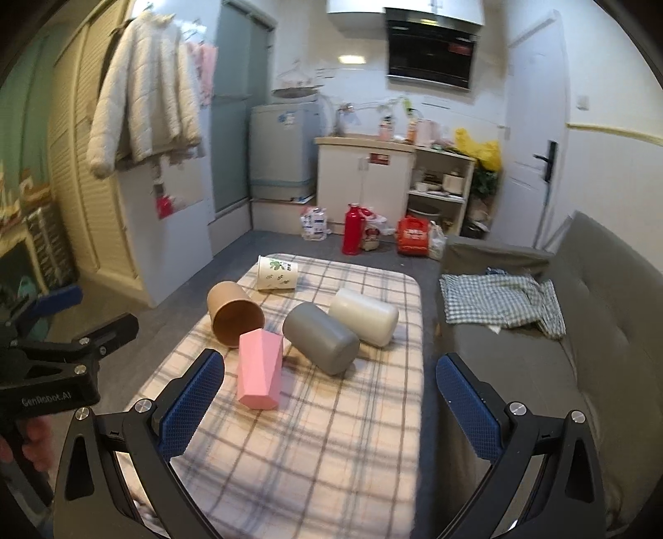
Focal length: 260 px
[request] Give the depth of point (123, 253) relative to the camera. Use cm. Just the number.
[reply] 114.8
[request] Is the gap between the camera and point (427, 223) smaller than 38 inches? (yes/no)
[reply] no
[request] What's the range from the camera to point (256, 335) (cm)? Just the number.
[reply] 32.8
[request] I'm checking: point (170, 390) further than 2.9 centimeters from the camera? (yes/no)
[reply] yes
